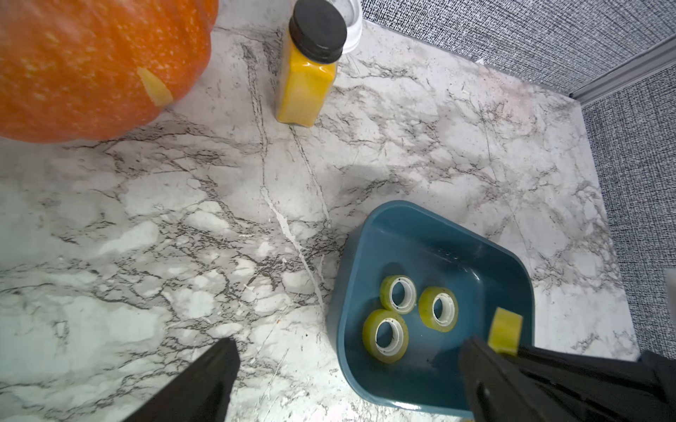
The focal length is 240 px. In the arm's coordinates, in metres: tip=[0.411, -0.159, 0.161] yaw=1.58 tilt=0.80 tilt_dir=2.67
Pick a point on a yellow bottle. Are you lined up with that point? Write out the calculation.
Yellow bottle: pixel (307, 83)
Going straight down, the gripper lands at: (279, 304)
Error right in the picture ≈ 0.002 m
Error up in the picture ≈ 0.172 m
Picture right, in the arm's axes = (cos(yaw), sin(yaw)) = (cos(1.58), sin(1.58)) = (-0.009, 1.000)
Picture up, in the arm's axes = (-sin(yaw), cos(yaw)) = (-1.000, -0.009)
Move = error right · picture right + error up · picture up = 0.002 · (-0.009, 1.000) + 0.172 · (-1.000, -0.009) = (-0.172, 0.000) m
Target = tip + move = (0.411, -0.159) + (-0.172, 0.000) = (0.239, -0.159) m
Distance to move = √((-0.172)² + 0.000²) = 0.172 m
Lined up (within 0.02 m)? 0.172 ≥ 0.02, so no
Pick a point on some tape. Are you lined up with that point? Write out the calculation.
Tape: pixel (506, 329)
Going straight down, the gripper lands at: (279, 304)
Error right in the picture ≈ 0.143 m
Error up in the picture ≈ -0.012 m
Picture right, in the arm's axes = (cos(yaw), sin(yaw)) = (cos(1.58), sin(1.58)) = (-0.009, 1.000)
Picture up, in the arm's axes = (-sin(yaw), cos(yaw)) = (-1.000, -0.009)
Move = error right · picture right + error up · picture up = 0.143 · (-0.009, 1.000) + (-0.012) · (-1.000, -0.009) = (0.011, 0.143) m
Target = tip + move = (0.411, -0.159) + (0.011, 0.143) = (0.422, -0.016) m
Distance to move = √(0.011² + 0.143²) = 0.143 m
Lined up (within 0.02 m)? 0.143 ≥ 0.02, so no
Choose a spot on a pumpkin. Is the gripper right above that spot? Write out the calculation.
Pumpkin: pixel (92, 66)
Going straight down, the gripper lands at: (279, 304)
Error right in the picture ≈ -0.116 m
Error up in the picture ≈ 0.124 m
Picture right, in the arm's axes = (cos(yaw), sin(yaw)) = (cos(1.58), sin(1.58)) = (-0.009, 1.000)
Picture up, in the arm's axes = (-sin(yaw), cos(yaw)) = (-1.000, -0.009)
Move = error right · picture right + error up · picture up = -0.116 · (-0.009, 1.000) + 0.124 · (-1.000, -0.009) = (-0.123, -0.117) m
Target = tip + move = (0.411, -0.159) + (-0.123, -0.117) = (0.288, -0.276) m
Distance to move = √((-0.123)² + (-0.117)²) = 0.170 m
Lined up (within 0.02 m)? 0.170 ≥ 0.02, so no
